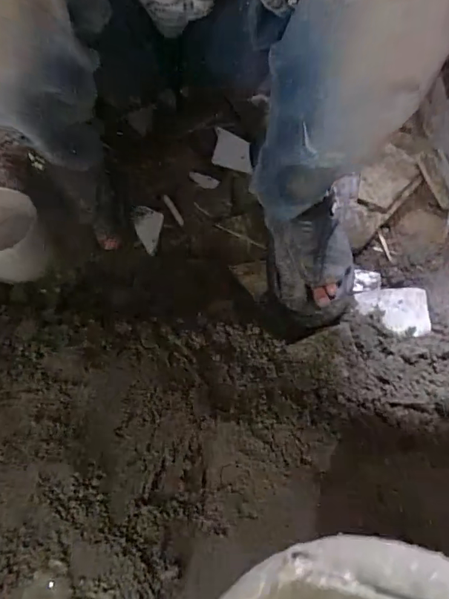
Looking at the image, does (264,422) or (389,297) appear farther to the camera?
(389,297)

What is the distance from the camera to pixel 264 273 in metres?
0.60

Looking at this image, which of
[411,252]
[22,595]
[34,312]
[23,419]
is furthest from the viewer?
[411,252]

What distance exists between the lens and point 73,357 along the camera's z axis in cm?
46.6

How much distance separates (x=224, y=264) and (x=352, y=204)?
199 mm

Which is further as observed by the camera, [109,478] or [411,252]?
[411,252]

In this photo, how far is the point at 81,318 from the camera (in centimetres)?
48.8

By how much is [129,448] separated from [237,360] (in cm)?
14.0

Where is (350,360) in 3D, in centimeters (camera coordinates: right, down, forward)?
(13.8, 6.8, 49.9)

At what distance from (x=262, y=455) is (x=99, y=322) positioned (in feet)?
0.72

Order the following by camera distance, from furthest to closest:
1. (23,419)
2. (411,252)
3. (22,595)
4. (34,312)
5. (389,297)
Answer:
(411,252)
(389,297)
(34,312)
(23,419)
(22,595)

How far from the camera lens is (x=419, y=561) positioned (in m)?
0.20

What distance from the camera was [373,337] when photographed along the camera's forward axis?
0.52m

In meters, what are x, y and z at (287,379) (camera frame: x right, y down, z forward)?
(0.068, 0.086, 0.486)

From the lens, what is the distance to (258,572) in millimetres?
249

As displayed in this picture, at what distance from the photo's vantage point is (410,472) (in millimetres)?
447

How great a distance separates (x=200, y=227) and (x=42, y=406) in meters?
0.31

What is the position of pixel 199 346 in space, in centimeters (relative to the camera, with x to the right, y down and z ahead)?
(-2.7, 5.0, 48.8)

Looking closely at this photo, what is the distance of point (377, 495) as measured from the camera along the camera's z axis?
43.4 centimetres

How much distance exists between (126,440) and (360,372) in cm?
25.7

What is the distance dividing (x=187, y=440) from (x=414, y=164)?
486 millimetres

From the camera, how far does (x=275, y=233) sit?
0.57m
